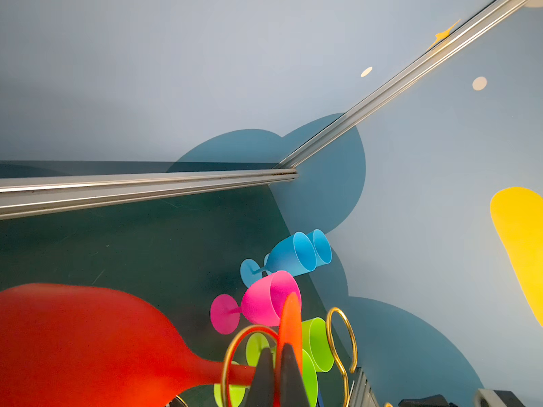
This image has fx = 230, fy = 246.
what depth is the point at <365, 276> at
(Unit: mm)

Approximately 726 millimeters

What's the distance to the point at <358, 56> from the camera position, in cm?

Approximately 42.2 centimeters

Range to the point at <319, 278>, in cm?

Approximately 81.2 centimeters

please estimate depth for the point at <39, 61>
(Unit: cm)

Approximately 19.2 centimeters

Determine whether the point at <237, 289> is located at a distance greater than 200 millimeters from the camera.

Yes

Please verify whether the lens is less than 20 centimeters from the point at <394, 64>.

No

